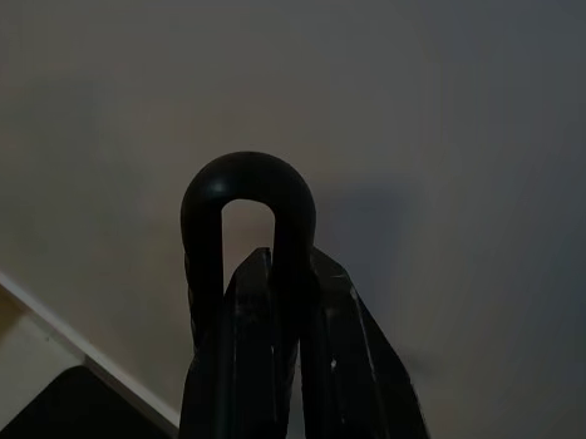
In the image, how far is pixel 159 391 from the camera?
27.61 inches

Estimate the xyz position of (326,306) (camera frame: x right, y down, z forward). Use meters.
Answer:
(0.005, 0.014, 0.082)

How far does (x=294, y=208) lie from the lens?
8.3cm

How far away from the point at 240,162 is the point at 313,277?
0.079 feet

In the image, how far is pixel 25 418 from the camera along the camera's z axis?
0.776m

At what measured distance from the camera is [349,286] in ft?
0.289

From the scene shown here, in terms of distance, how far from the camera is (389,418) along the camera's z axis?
68mm

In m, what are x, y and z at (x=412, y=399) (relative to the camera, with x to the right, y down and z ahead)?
(0.016, 0.024, 0.071)

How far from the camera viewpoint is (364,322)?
0.262 feet

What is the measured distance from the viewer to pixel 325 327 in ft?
0.255

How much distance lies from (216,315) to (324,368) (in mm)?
21

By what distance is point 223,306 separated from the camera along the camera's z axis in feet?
0.276

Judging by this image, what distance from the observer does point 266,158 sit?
85 millimetres

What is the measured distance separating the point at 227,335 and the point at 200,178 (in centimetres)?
2.6

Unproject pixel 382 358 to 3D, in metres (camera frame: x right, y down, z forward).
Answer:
(0.013, 0.020, 0.075)
